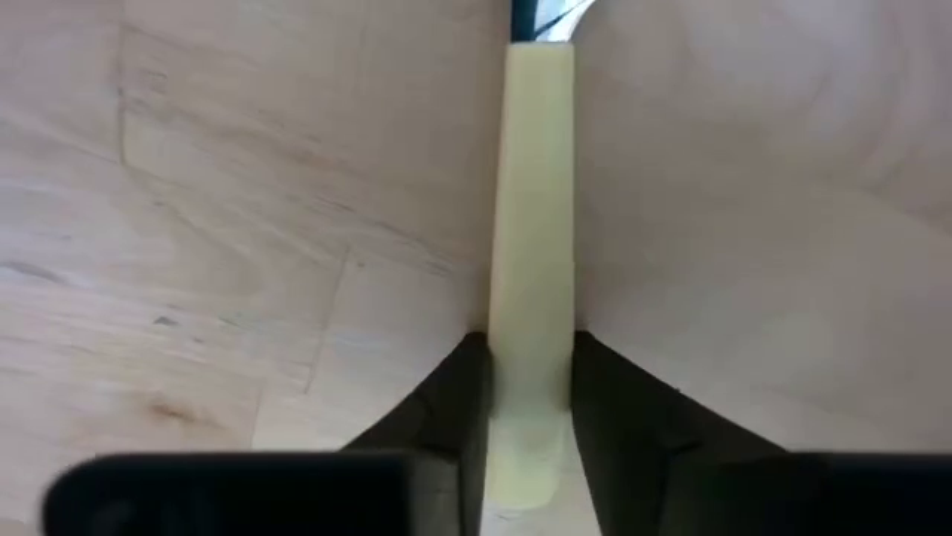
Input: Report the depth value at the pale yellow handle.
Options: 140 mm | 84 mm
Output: 84 mm
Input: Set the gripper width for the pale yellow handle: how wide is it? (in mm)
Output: 14 mm.
